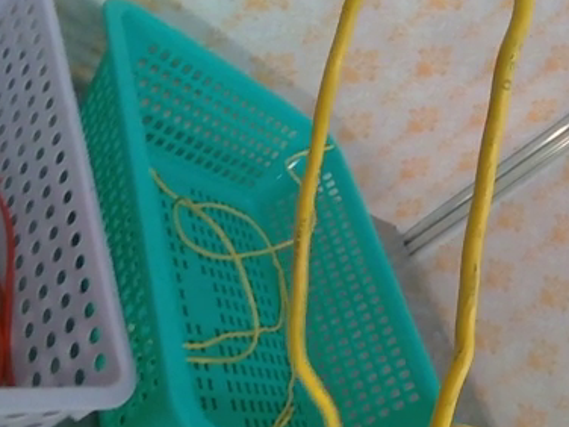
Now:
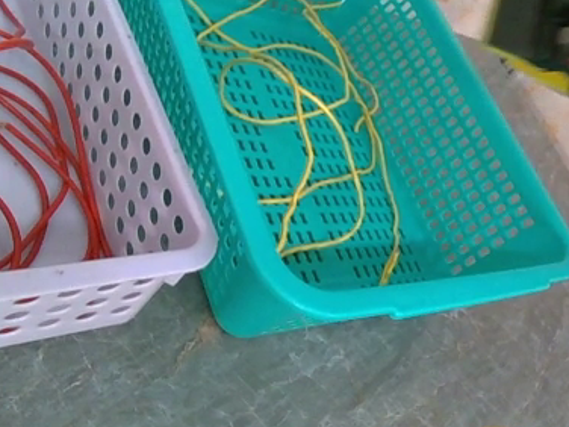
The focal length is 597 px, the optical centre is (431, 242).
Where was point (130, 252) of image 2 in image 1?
[38, 382]
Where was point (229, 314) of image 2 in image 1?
out of view
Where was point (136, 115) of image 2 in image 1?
[81, 257]
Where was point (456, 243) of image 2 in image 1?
[346, 408]
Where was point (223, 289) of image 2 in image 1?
out of view
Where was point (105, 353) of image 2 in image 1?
out of view
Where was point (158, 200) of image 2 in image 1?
[83, 336]
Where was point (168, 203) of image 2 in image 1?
[94, 341]
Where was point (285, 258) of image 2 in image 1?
hidden
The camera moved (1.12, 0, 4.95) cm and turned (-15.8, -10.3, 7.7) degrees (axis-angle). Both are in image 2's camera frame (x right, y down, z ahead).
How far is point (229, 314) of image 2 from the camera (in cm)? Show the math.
In image 1: out of view, so can't triangulate
Depth ≈ 31.3 cm
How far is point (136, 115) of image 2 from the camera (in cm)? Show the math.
In image 1: (81, 257)
Lens distortion: small
With the camera's turn undone = (81, 257) rotated by (15.8, 10.3, -7.7) degrees = (202, 133)
Parallax in x = 202 - 136 = 66 px
Pixels from centre = 202 - 431 = -229 px
Depth = (focal length * move right - pixels from centre * move ahead) / parallax = (597 * 1.12 - (-229) * 4.95) / 66 = (668.64 - (-1133.55)) / 66 = 1802.19 / 66 = 27.3 cm
